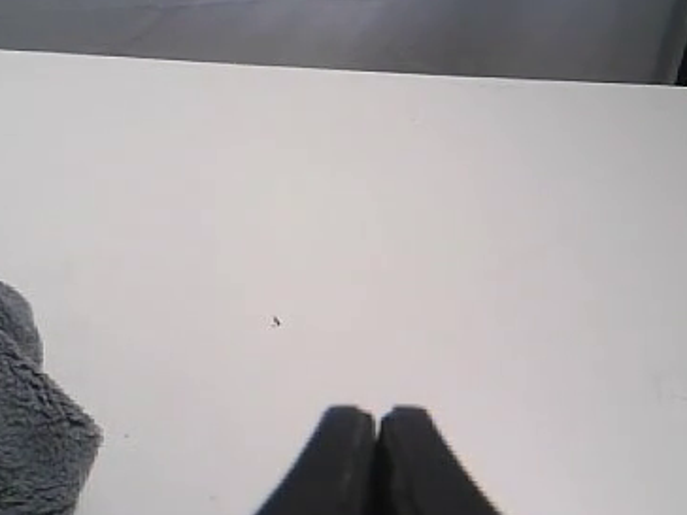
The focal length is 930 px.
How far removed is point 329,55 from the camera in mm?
1130

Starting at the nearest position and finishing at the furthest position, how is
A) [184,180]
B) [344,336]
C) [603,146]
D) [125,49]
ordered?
[344,336]
[184,180]
[603,146]
[125,49]

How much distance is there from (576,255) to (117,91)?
1.036ft

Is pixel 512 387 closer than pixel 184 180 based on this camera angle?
Yes

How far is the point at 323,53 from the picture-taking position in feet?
3.705

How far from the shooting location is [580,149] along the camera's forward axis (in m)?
0.601

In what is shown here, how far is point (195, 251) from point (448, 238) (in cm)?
13.4

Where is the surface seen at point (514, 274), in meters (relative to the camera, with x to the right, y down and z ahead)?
(0.087, 0.009, 0.472)

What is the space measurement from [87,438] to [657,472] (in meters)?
0.216

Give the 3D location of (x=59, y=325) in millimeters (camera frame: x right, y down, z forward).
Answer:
(-123, 30, 408)

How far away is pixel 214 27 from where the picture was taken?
1.114m

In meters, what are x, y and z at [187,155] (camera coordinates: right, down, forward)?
(-0.091, -0.060, 0.550)

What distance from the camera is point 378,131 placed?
599mm

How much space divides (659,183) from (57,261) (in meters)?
0.355

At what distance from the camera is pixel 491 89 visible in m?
0.674

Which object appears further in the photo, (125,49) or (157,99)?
(125,49)

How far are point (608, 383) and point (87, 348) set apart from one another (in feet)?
0.740

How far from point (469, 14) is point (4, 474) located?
36.84 inches

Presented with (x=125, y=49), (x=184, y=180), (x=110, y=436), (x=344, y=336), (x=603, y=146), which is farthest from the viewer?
(x=125, y=49)

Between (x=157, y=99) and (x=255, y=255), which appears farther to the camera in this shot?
(x=157, y=99)

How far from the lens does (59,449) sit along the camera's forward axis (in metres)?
0.293

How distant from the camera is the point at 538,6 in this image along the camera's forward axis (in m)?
1.110

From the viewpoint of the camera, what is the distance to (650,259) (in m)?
0.495
